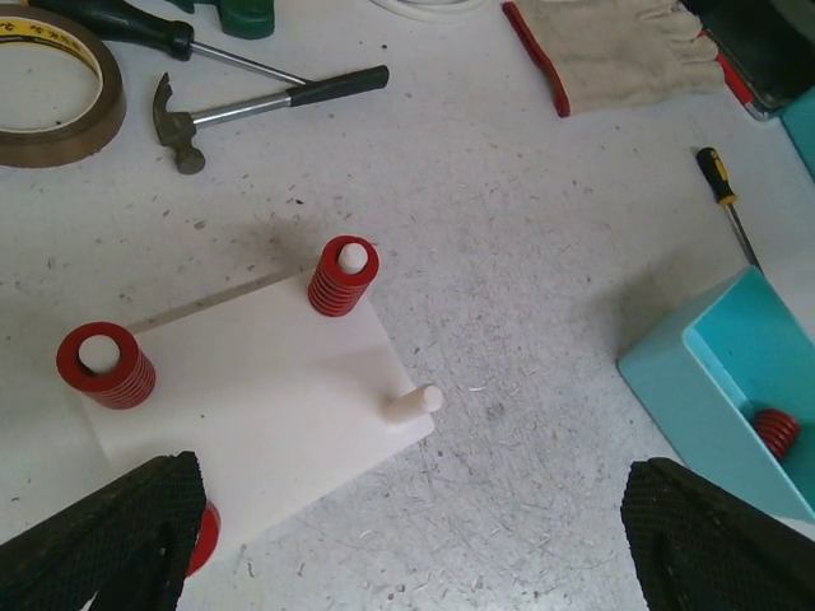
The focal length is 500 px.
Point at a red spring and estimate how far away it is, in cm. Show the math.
Location: (120, 388)
Endpoints: (89, 397), (128, 331)
Span in pixels = √((128 − 89)² + (397 − 331)²) = 77 px
True span ≈ 3.0 cm
Depth = focal length × true span / span in pixels = 500 × 3.0 / 77 = 19.5 cm
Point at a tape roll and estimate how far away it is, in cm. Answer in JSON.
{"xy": [64, 145], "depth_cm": 27.4}
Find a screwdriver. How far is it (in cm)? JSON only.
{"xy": [115, 19], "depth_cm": 30.6}
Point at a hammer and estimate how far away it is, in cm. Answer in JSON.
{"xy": [176, 127], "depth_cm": 30.2}
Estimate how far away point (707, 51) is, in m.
0.535
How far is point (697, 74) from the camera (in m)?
0.513
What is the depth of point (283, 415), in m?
0.268
